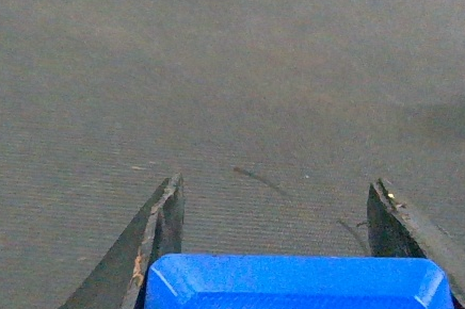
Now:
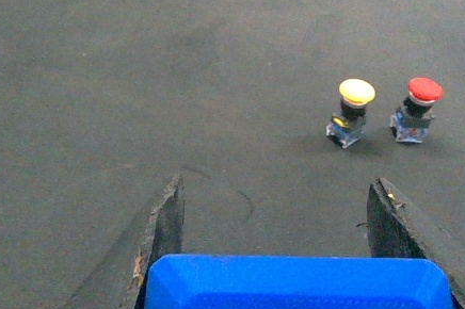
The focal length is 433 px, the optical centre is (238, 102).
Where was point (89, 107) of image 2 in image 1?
[70, 52]
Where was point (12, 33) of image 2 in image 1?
out of view
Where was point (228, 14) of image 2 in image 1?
out of view
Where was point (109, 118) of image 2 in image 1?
[103, 74]
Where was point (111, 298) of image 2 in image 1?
on the gripper
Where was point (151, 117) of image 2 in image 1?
[174, 71]
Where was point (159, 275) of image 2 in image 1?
on the gripper
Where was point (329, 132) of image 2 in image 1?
out of view
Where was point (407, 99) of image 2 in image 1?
out of view
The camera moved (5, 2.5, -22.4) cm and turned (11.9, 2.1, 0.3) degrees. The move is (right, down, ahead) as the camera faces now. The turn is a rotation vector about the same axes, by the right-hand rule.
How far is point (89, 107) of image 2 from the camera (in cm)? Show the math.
In image 1: (70, 52)
Lens distortion: small
Corrected for the turn = (70, 52) rotated by (-11.9, -2.1, -0.3) degrees = (52, 143)
Shift in x = 52 - 89 = -37 px
Pixels from centre = 52 - 238 = -186 px
Depth = (focal length * move right - pixels from centre * move ahead) / shift = (433 * 5 - (-186) * (-22.4)) / (-37) = (2165 - 4166.4) / (-37) = -2001.4 / (-37) = 54.1 cm
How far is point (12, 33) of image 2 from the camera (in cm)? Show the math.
In image 1: out of view, so can't triangulate
Depth: about 68.6 cm
